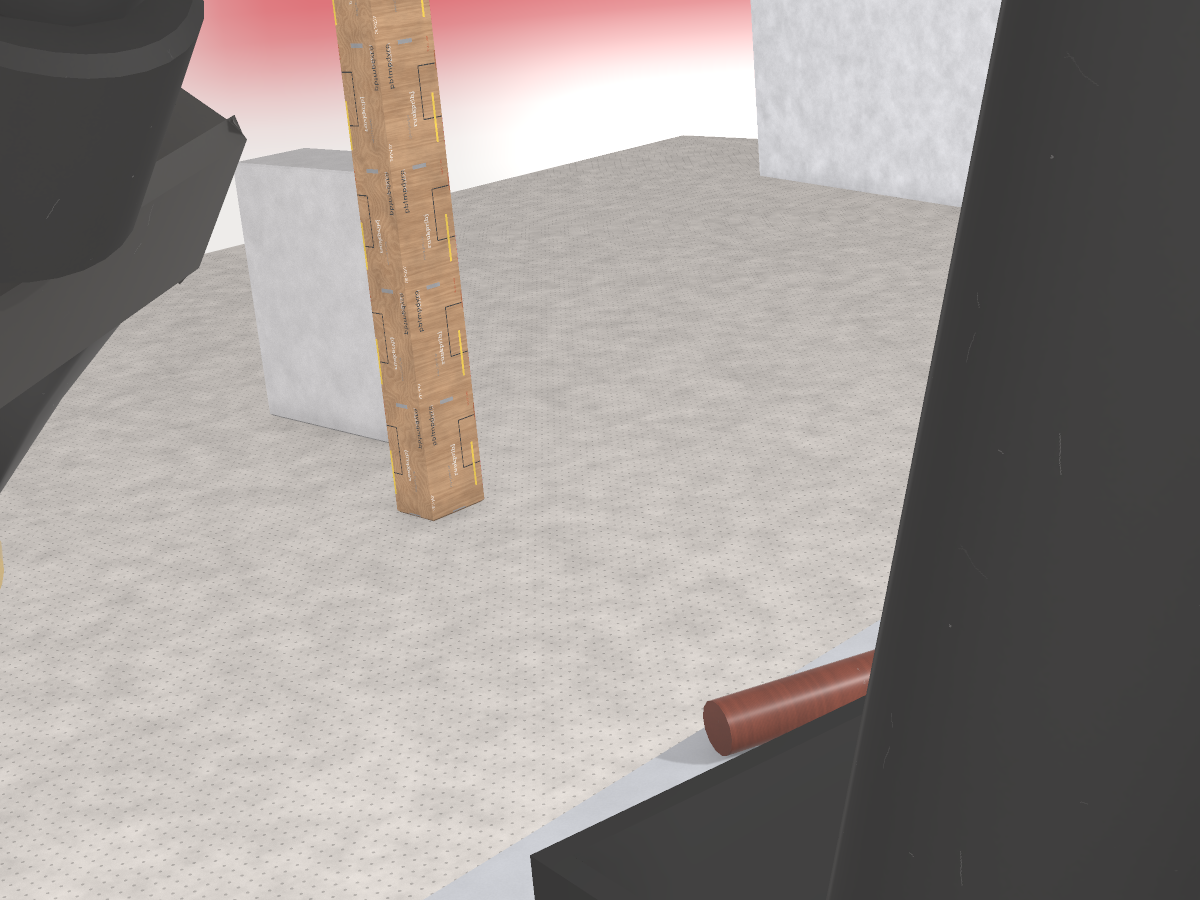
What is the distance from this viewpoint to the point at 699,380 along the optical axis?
3.460 m

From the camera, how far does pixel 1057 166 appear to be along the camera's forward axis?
15.7 cm

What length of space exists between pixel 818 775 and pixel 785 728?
23.5 centimetres

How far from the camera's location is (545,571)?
2569 mm

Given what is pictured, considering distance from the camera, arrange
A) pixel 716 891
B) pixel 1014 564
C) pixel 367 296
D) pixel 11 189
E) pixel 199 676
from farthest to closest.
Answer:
pixel 367 296 → pixel 199 676 → pixel 716 891 → pixel 11 189 → pixel 1014 564

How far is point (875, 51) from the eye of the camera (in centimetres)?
504.9

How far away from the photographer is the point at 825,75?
526.7 cm

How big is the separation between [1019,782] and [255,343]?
3.985m

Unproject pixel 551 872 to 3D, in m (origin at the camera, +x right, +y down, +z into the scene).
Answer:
(-0.013, 0.111, 0.455)

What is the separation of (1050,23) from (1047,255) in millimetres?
21

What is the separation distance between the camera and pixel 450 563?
263.1cm

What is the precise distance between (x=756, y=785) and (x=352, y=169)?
271.7cm

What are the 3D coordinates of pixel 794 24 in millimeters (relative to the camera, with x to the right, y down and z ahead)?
(601, -1315, 5335)

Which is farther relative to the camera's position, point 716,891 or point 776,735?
point 776,735

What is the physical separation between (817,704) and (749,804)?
0.260 m

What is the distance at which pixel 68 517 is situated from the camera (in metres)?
2.983

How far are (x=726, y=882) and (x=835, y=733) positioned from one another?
0.055 m

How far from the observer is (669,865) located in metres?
0.484

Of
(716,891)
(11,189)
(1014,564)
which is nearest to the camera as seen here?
(1014,564)

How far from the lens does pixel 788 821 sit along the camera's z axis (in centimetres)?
51.1

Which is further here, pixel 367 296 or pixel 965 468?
pixel 367 296

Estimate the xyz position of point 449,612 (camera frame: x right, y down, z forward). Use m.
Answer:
(-0.214, 0.231, 2.453)

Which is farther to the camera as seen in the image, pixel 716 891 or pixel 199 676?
pixel 199 676
